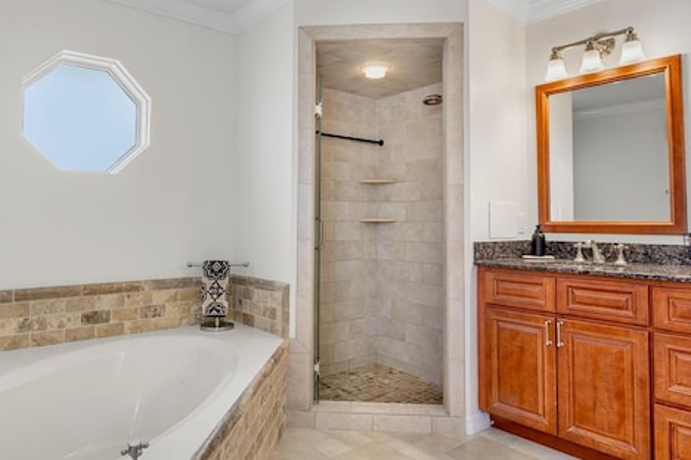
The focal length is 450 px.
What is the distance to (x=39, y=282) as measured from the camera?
2264 mm

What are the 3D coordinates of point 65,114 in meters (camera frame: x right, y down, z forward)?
(-1.55, -0.64, 2.45)

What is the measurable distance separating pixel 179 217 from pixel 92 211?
0.49 meters

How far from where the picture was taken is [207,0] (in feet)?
9.11

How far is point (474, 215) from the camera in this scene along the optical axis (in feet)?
8.40

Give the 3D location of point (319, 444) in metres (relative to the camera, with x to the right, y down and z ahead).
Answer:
(-0.14, 1.12, 2.27)

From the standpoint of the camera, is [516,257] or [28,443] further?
[516,257]

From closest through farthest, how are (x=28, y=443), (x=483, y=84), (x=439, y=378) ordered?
(x=28, y=443), (x=483, y=84), (x=439, y=378)

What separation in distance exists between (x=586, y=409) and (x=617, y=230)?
3.36ft

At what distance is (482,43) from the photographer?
267 centimetres

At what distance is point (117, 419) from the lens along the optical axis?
2.01 metres

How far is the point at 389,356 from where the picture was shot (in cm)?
364

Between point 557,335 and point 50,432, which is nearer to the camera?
point 50,432

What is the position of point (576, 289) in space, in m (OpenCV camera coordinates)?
(1.10, 0.29, 2.18)

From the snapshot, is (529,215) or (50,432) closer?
(50,432)

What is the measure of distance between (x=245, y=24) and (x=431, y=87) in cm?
140

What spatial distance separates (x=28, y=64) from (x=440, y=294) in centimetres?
288

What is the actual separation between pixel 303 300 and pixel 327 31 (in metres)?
1.53

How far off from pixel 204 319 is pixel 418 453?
145cm

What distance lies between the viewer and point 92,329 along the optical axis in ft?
7.86

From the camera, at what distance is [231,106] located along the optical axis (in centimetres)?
300

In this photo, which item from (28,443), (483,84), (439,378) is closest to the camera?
(28,443)

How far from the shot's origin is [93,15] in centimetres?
251
